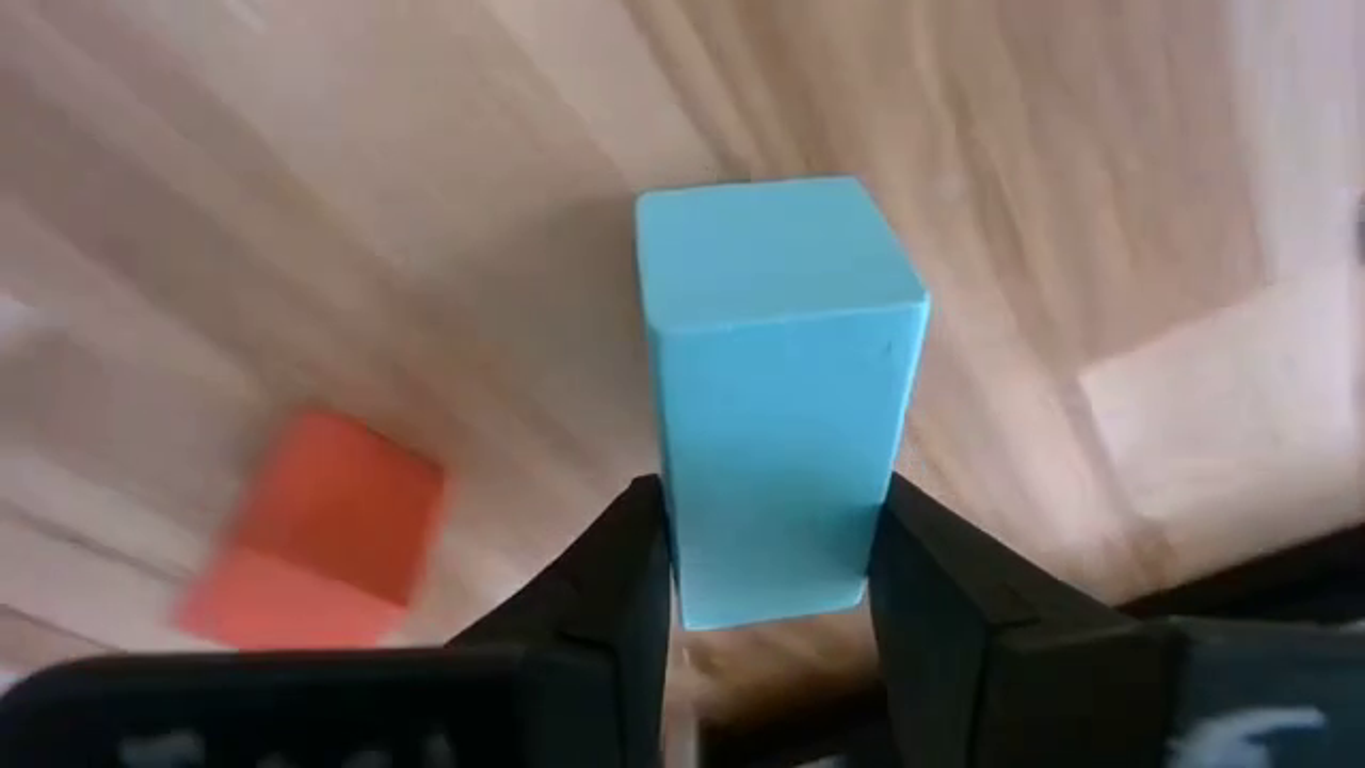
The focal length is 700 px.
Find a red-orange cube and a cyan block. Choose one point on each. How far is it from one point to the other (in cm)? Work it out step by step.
Red-orange cube: pixel (320, 532), depth ≈ 11.0 cm
Cyan block: pixel (777, 385), depth ≈ 7.7 cm
Offset in the image plane ≈ 7.3 cm
Depth offset = 11.0 − 7.7 = 3.3 cm
Total distance = √(offset in the image plane² + depth offset²) = √(7.3² + 3.3²) = 8.0 cm
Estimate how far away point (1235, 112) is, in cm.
9.8
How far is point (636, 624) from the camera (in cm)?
7.5
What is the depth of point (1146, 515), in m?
0.160
